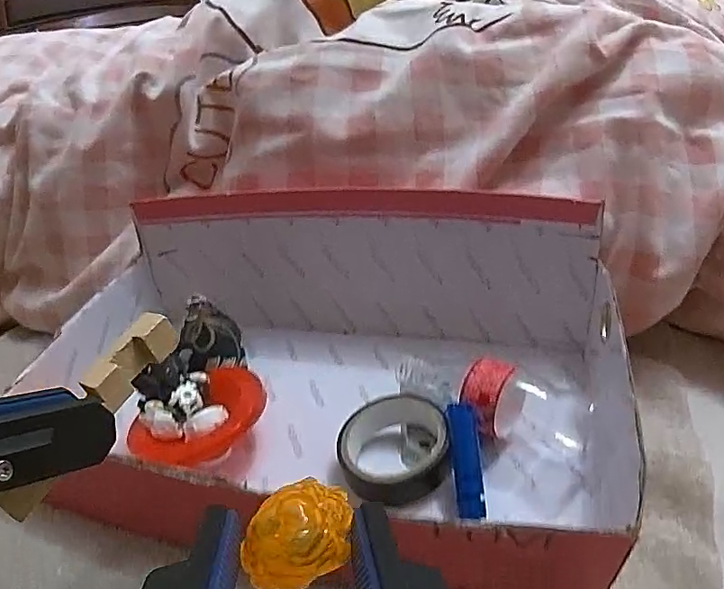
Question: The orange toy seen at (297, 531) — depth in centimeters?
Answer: Roughly 10.7 cm from the viewpoint.

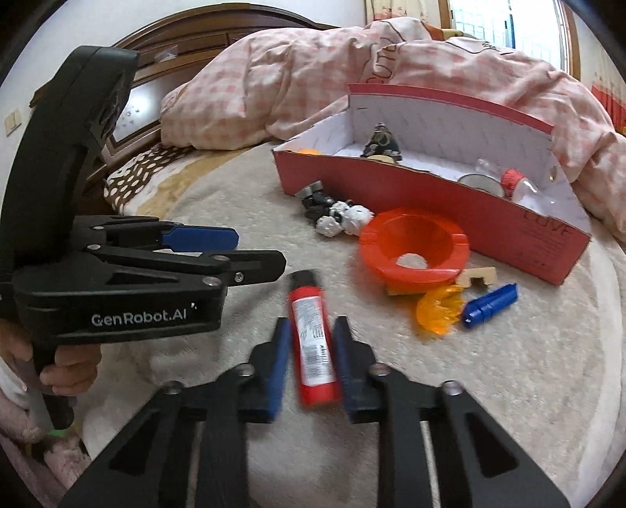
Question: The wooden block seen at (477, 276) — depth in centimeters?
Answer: Roughly 12.4 cm from the viewpoint.

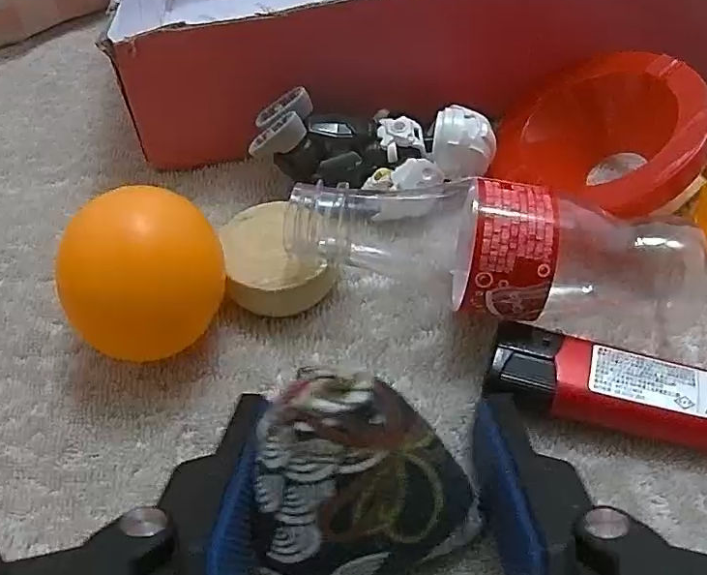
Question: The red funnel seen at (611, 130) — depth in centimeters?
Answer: Roughly 17.7 cm from the viewpoint.

